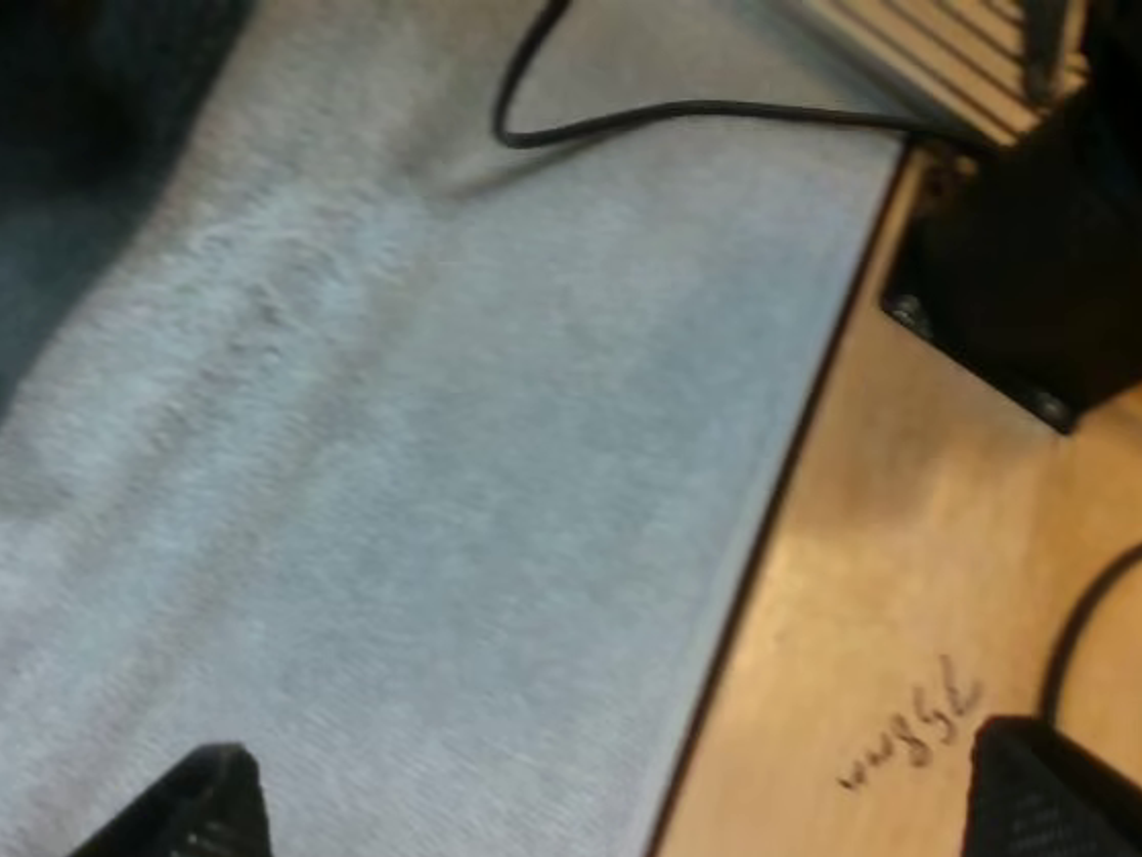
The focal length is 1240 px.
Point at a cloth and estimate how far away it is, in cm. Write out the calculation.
Pixel: (379, 485)
Opposite edges: (13, 417), (706, 666)
Size in pixels = √((706 − 13)² + (666 − 417)²) = 736 px
True size ≈ 20.1 cm
Distance = focal length × true size ÷ size in pixels = 1240 × 20.1 ÷ 736 = 33.9 cm
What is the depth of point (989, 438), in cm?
45.3
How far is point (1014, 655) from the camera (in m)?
0.42
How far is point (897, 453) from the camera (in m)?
0.43
